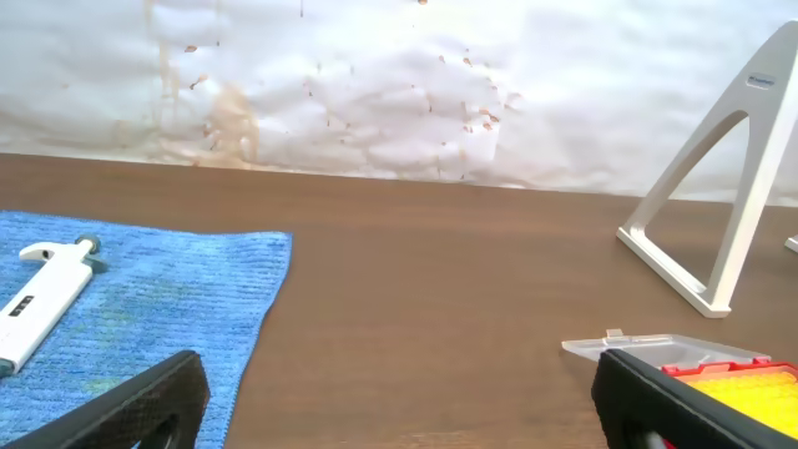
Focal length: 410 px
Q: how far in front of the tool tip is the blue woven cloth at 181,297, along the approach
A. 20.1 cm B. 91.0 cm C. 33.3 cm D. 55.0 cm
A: A. 20.1 cm
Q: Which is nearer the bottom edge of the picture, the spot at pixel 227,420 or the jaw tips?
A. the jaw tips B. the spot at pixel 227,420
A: B. the spot at pixel 227,420
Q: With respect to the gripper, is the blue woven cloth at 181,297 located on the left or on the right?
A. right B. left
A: B. left
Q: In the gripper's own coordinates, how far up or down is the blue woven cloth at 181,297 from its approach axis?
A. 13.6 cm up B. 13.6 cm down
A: B. 13.6 cm down
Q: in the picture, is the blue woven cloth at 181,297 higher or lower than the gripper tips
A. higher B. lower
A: A. higher
